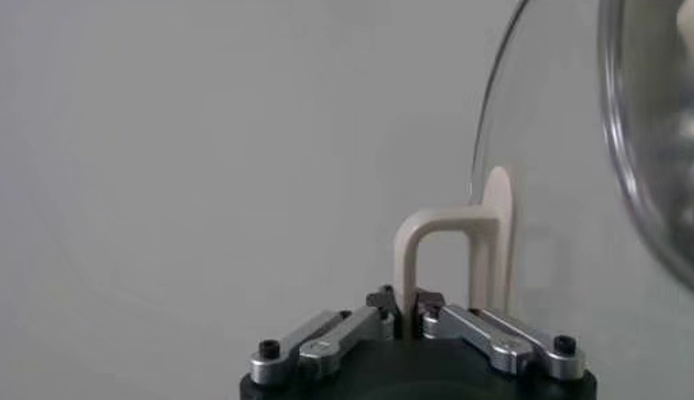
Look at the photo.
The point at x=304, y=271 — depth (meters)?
0.618
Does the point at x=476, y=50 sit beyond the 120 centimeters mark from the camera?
no
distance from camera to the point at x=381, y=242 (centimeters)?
58.9
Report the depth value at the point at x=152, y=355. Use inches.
27.1
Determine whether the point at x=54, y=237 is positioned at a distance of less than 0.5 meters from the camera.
no
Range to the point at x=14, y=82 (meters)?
0.654
